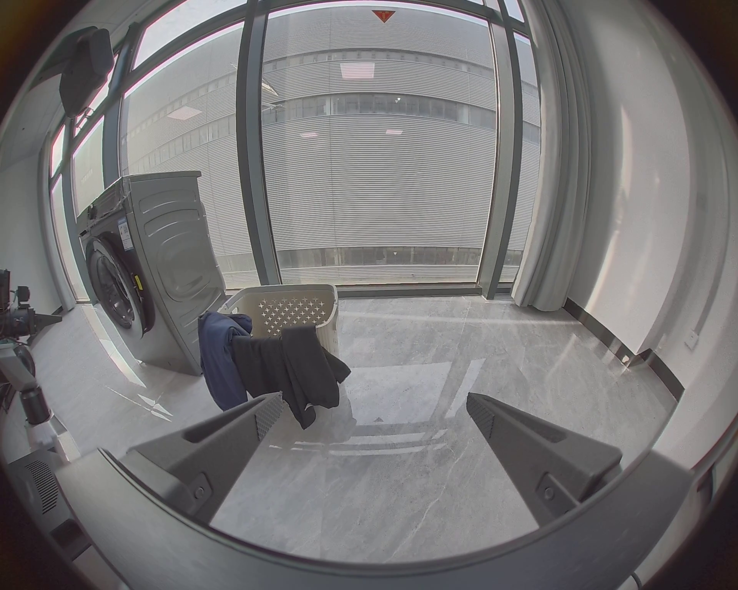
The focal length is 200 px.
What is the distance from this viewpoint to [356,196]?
3.648 feet

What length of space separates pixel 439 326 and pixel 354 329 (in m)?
0.458

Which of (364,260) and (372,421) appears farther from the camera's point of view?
(364,260)

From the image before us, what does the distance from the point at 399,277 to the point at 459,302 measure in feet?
1.451

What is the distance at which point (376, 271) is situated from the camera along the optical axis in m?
1.354

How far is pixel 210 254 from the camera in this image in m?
0.788

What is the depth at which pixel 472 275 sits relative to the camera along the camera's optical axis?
1394 millimetres

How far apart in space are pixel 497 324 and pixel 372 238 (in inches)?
36.33

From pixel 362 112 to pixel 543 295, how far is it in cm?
156.0

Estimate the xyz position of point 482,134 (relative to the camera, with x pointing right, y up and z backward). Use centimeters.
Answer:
(70.0, 99.0, -92.4)

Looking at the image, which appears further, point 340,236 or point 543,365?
point 340,236

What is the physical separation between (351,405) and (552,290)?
134.2cm

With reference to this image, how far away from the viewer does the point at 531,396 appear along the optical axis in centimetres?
60.7

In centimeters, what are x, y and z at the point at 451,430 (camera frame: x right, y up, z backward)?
(26.6, -44.3, -54.9)

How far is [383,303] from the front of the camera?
4.156 ft

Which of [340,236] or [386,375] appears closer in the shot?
[386,375]

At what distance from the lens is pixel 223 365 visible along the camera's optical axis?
0.454m

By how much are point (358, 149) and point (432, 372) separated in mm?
1202

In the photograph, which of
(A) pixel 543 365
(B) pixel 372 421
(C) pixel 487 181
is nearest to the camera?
(B) pixel 372 421

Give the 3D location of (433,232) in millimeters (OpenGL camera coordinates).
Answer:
(415, 400, -1237)

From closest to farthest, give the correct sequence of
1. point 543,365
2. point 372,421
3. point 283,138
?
1. point 372,421
2. point 543,365
3. point 283,138

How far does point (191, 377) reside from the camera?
0.685m

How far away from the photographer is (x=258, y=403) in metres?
0.087
